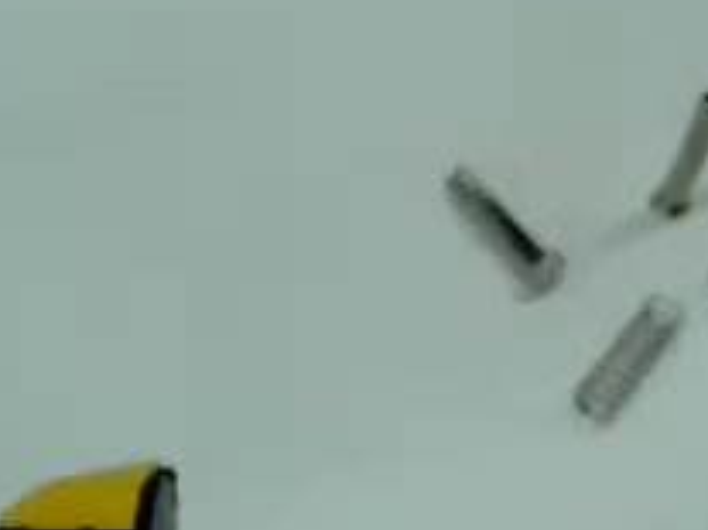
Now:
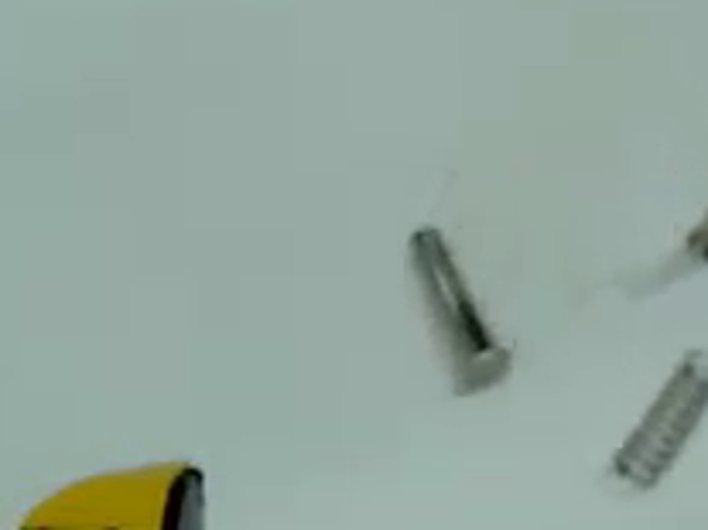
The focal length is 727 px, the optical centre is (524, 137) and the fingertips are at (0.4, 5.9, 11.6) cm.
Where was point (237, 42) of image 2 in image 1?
[231, 27]
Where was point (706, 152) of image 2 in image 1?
[671, 120]
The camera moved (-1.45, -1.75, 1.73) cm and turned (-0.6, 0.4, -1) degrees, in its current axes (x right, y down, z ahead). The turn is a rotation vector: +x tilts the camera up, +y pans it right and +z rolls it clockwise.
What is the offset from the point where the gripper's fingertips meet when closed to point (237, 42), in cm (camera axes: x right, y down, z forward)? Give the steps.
Same point in image 1: (231, 27)
Lens distortion: too large to triangulate
Depth by eye ≈ 32.3 cm
Right of the camera ≈ -13.6 cm
Down from the camera ≈ -4.5 cm
Offset = (right, down, depth) − fingertips = (-13.6, -4.5, 32.3) − (0.4, 5.9, 11.6) = (-14.0, -10.4, 20.7) cm
Between the fingers? no
